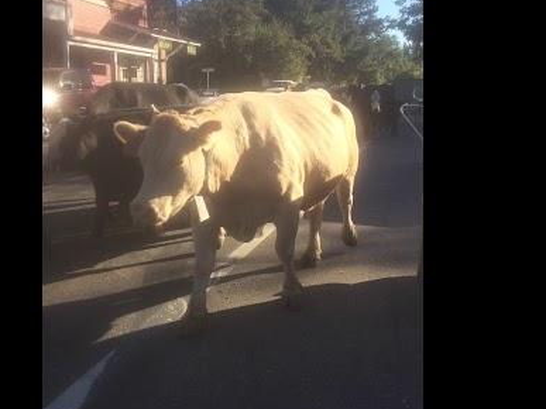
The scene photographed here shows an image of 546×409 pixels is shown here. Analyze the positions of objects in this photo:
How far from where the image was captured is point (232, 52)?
81.5 inches

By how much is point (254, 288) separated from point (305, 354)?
0.87 metres

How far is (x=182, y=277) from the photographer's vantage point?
3117 millimetres

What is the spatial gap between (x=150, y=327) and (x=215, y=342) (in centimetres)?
36

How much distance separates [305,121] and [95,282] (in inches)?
58.4

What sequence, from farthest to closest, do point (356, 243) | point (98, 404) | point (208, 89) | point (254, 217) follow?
point (356, 243), point (254, 217), point (208, 89), point (98, 404)

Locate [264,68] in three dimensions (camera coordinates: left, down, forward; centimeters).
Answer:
(3, -51, 205)

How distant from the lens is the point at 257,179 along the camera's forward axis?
2.84 metres

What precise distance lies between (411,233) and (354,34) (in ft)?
4.90

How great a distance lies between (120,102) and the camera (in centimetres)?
369

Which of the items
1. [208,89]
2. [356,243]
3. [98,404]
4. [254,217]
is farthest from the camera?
[356,243]

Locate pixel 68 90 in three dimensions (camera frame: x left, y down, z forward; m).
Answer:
(1.02, -0.56, 2.67)

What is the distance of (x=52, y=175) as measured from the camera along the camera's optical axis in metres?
1.99

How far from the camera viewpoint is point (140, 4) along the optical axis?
200 centimetres

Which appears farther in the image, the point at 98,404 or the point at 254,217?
the point at 254,217

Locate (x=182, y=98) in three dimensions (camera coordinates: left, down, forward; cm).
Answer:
(57, -67, 342)

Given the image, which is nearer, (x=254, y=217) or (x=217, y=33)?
(x=217, y=33)

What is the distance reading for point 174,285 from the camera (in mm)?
3091

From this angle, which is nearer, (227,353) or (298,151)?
(227,353)

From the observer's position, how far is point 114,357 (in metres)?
2.31

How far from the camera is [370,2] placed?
1.35 metres

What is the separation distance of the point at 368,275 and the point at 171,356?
1.33m

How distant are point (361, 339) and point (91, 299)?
136 centimetres
